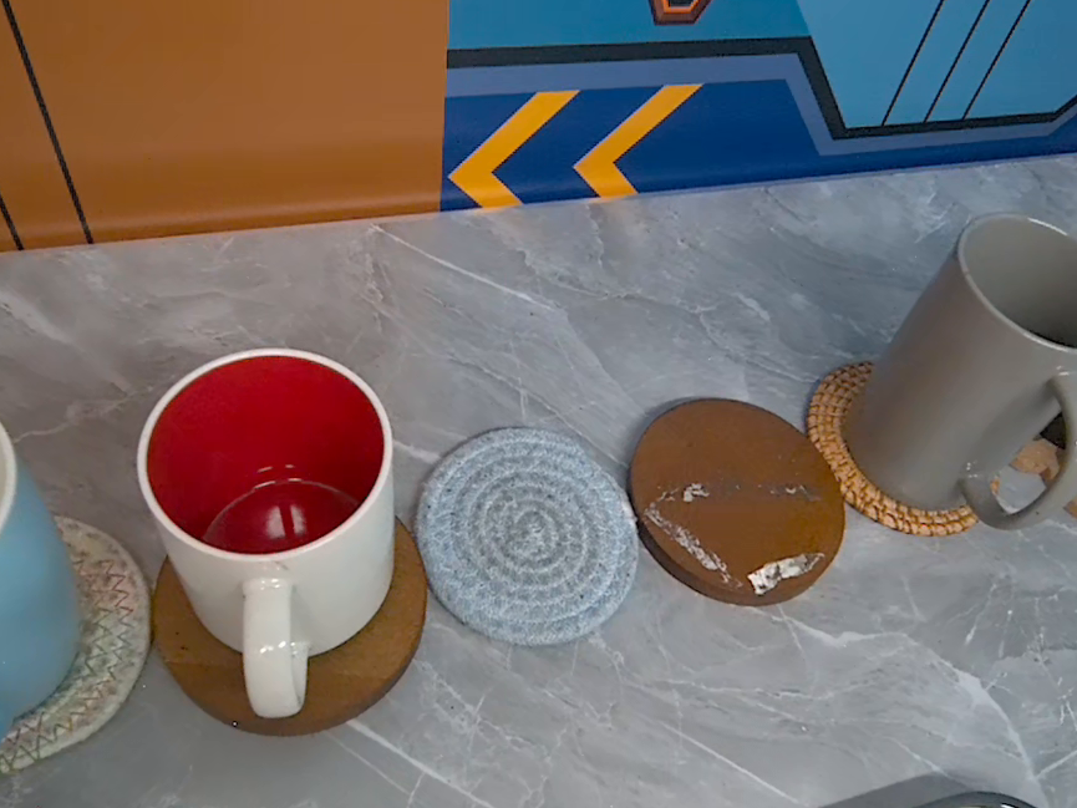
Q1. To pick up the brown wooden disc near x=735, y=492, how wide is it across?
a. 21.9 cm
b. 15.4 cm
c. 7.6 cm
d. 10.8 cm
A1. d

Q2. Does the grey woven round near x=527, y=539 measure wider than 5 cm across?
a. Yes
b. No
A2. a

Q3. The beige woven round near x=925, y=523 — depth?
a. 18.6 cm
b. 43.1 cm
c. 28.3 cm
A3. b

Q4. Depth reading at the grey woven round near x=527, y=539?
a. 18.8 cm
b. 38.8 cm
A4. b

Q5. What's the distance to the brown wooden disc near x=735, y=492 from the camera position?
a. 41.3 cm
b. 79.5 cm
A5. a

